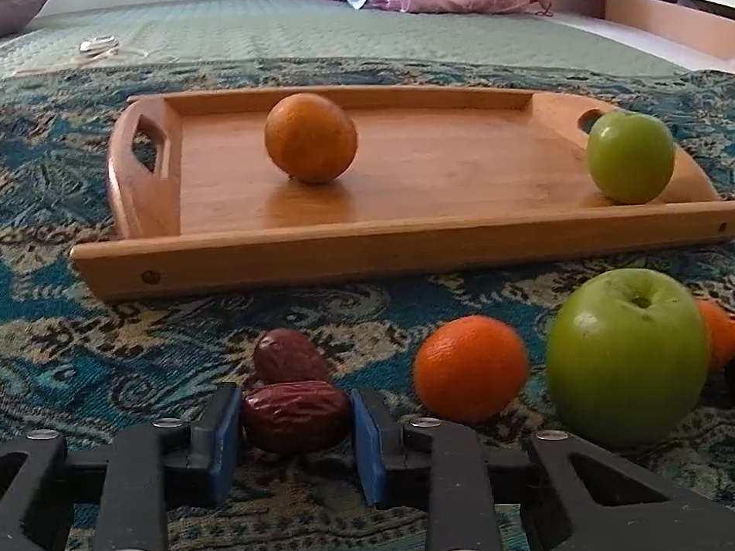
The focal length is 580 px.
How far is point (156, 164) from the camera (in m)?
0.339
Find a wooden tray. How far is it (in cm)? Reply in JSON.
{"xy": [459, 177], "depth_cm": 33.6}
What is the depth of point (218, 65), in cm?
65.5
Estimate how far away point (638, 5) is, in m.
1.412
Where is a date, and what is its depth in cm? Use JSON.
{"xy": [288, 417], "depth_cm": 13.1}
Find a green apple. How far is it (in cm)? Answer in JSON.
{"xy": [627, 341], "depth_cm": 14.9}
